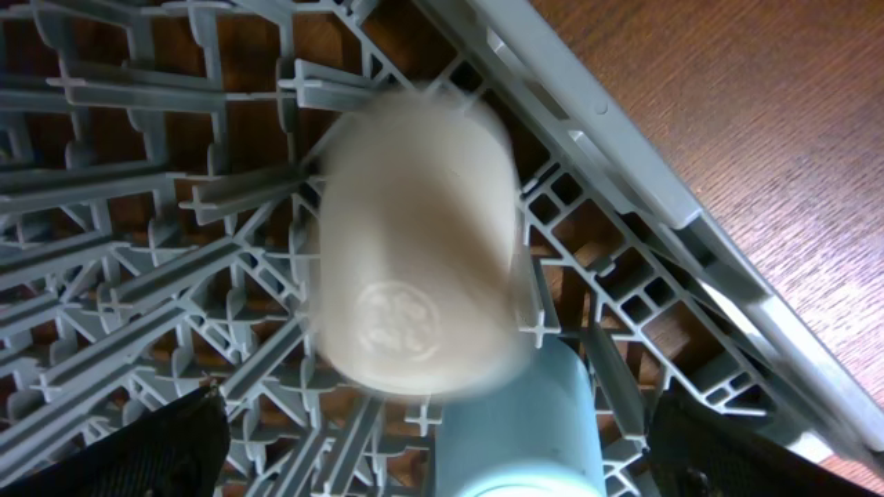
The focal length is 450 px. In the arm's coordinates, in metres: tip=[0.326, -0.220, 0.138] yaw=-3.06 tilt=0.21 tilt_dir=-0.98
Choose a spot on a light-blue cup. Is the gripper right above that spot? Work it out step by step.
Light-blue cup: pixel (518, 420)
Spot straight below the gripper: (453, 325)
Offset right in the picture ≈ 0.023 m
Offset up in the picture ≈ -0.039 m
Picture right, in the arm's axes = (cos(yaw), sin(yaw)) = (cos(-3.06), sin(-3.06)) = (-0.997, -0.082)
Picture up, in the arm's axes = (-sin(yaw), cos(yaw)) = (0.082, -0.997)
Move = offset right * picture right + offset up * picture up = 0.023 * (-0.997, -0.082) + (-0.039) * (0.082, -0.997) = (-0.026, 0.037) m
New position = tip + move = (0.326, -0.220) + (-0.026, 0.037) = (0.300, -0.183) m
Length of the move = sqrt((-0.026)^2 + 0.037^2) = 0.045 m
Lined up (within 0.02 m)? 0.045 >= 0.02, so no
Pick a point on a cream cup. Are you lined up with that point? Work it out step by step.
Cream cup: pixel (416, 249)
Spot straight below the gripper: (453, 325)
Offset right in the picture ≈ -0.011 m
Offset up in the picture ≈ 0.024 m
Picture right, in the arm's axes = (cos(yaw), sin(yaw)) = (cos(-3.06), sin(-3.06)) = (-0.997, -0.082)
Picture up, in the arm's axes = (-sin(yaw), cos(yaw)) = (0.082, -0.997)
Move = offset right * picture right + offset up * picture up = -0.011 * (-0.997, -0.082) + 0.024 * (0.082, -0.997) = (0.013, -0.023) m
New position = tip + move = (0.326, -0.220) + (0.013, -0.023) = (0.339, -0.243) m
Length of the move = sqrt(0.013^2 + (-0.023)^2) = 0.026 m
Lined up (within 0.02 m)? 0.026 >= 0.02, so no
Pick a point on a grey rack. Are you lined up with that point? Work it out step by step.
Grey rack: pixel (126, 207)
Spot straight below the gripper: (453, 325)
Offset right in the picture ≈ -0.185 m
Offset up in the picture ≈ 0.019 m
Picture right, in the arm's axes = (cos(yaw), sin(yaw)) = (cos(-3.06), sin(-3.06)) = (-0.997, -0.082)
Picture up, in the arm's axes = (-sin(yaw), cos(yaw)) = (0.082, -0.997)
Move = offset right * picture right + offset up * picture up = -0.185 * (-0.997, -0.082) + 0.019 * (0.082, -0.997) = (0.186, -0.004) m
New position = tip + move = (0.326, -0.220) + (0.186, -0.004) = (0.512, -0.224) m
Length of the move = sqrt(0.186^2 + (-0.004)^2) = 0.186 m
Lined up (within 0.02 m)? 0.186 >= 0.02, so no
